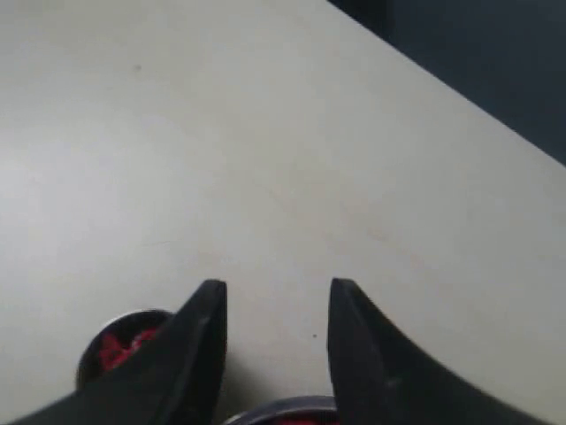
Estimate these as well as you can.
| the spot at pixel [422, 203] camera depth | 0.375 m |
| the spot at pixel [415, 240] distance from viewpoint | 0.360 m |
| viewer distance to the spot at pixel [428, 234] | 0.363 m |
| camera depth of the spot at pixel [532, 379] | 0.320 m |
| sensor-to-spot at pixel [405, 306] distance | 0.337 m |
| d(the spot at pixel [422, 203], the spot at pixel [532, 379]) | 0.152 m |
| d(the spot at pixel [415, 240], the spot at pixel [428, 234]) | 0.013 m |
